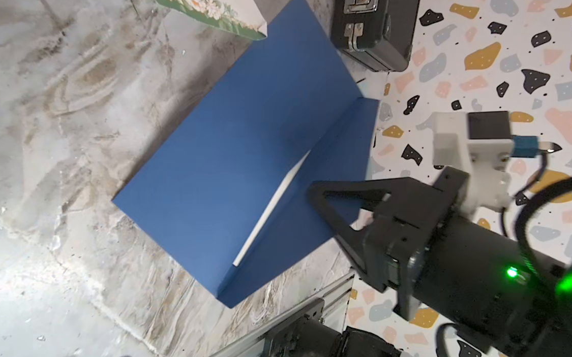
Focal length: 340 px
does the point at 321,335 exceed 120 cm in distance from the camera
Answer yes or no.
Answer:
no
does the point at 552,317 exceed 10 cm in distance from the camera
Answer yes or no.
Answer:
yes
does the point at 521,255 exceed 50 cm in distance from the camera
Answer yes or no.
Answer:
no
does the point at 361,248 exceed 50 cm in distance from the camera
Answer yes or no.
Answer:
no
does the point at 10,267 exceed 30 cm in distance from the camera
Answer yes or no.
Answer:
no
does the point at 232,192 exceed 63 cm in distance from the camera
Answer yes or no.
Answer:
no
